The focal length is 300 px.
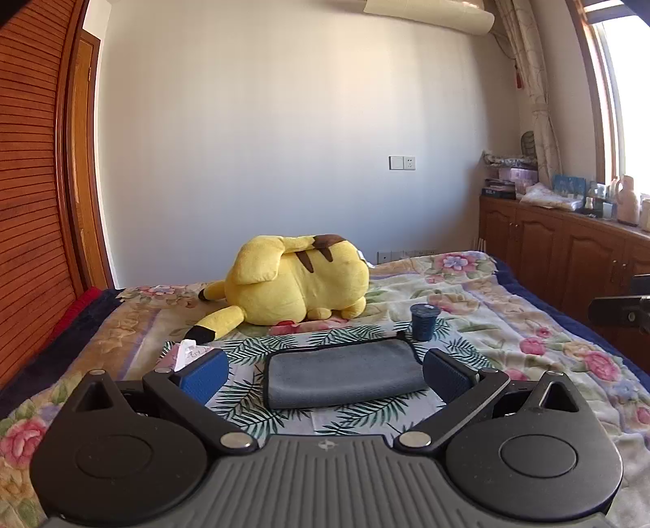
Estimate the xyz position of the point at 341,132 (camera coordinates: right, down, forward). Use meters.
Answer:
(0.068, -0.846, 1.567)

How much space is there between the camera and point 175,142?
4.725ft

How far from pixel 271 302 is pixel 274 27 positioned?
5.405ft

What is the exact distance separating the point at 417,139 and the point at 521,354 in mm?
1480

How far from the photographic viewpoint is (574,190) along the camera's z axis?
1187mm

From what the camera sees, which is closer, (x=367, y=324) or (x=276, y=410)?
(x=276, y=410)

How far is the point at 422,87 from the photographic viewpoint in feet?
4.980

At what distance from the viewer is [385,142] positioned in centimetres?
161.5

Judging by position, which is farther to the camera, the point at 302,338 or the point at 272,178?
the point at 272,178

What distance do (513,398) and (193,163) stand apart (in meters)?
1.793

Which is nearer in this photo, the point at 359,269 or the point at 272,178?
the point at 359,269

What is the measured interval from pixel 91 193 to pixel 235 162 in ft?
3.057

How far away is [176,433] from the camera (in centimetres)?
5.8

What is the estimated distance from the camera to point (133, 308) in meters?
0.763

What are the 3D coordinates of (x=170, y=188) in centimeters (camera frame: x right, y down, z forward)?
(-91.9, -54.5, 152.6)

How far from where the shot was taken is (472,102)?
157.0 centimetres

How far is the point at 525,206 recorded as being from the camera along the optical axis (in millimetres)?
1367

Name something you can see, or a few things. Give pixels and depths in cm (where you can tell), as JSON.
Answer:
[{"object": "grey towel", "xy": [343, 374], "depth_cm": 51.5}, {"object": "dark blue cup", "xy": [423, 321], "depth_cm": 60.4}, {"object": "wooden wardrobe", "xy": [33, 183]}, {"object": "leaf-print cloth", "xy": [358, 418], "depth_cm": 42.1}, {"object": "yellow plush toy", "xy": [293, 280], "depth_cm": 75.0}]
